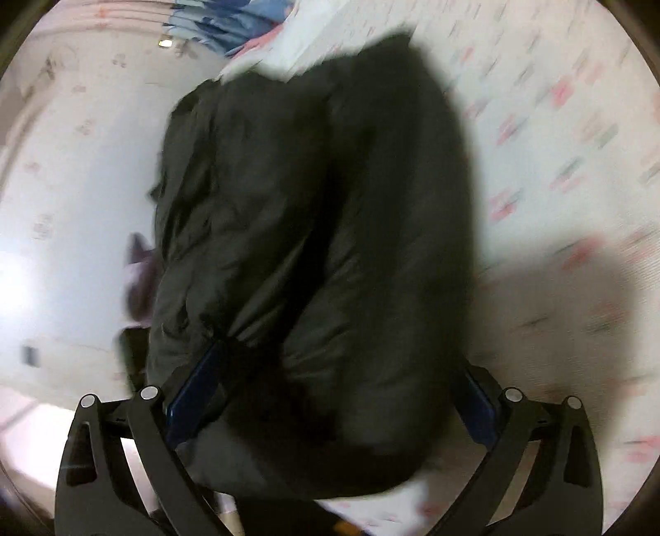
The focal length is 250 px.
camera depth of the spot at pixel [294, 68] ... 29 centimeters
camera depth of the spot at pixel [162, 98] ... 92 centimeters
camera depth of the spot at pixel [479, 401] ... 7 centimeters
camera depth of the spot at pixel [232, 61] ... 65 centimeters
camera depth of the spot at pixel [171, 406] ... 6 centimeters
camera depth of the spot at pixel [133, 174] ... 84 centimeters
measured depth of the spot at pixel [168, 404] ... 6 centimeters
